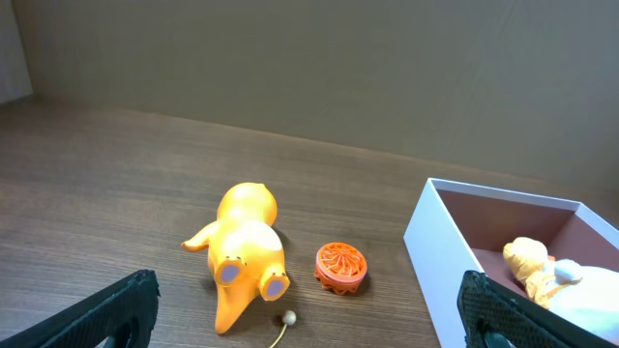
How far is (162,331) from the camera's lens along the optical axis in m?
0.248

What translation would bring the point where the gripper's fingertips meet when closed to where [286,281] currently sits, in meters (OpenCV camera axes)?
(-0.018, 0.052, 0.156)

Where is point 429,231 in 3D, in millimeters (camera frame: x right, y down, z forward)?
(126, 60, 329)

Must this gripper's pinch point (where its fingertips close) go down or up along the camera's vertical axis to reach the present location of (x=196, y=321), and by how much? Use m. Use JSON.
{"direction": "down", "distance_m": 0.089}

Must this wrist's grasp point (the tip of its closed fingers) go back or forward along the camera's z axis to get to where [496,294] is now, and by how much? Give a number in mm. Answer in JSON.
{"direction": "back", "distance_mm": 19}

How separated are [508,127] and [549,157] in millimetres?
120

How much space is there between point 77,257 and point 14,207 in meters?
0.116

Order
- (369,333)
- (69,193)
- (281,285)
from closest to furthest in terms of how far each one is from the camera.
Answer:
(281,285) < (369,333) < (69,193)

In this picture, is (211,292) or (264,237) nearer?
(264,237)

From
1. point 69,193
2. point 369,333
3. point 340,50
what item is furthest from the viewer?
point 340,50

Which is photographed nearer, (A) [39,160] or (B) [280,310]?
(B) [280,310]

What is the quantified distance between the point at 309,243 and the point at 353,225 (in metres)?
0.073

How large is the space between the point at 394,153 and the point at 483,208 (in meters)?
0.282

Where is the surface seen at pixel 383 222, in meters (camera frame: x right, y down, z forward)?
(0.100, 0.065, 0.428)

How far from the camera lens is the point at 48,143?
457 millimetres

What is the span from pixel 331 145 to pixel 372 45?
196 mm

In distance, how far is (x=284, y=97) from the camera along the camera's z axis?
0.591 m

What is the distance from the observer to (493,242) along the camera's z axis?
396 millimetres

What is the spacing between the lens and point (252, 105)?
603 millimetres

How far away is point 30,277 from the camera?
0.874 ft

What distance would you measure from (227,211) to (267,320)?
4.21 inches

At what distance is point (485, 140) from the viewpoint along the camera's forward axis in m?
0.617

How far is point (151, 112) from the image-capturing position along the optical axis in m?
0.612

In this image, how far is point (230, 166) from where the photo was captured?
488 millimetres

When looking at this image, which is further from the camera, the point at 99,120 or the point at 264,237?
the point at 99,120

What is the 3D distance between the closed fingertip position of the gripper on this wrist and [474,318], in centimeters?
4.8

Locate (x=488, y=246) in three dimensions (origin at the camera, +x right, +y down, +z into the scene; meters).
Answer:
(0.230, 0.092, 0.400)
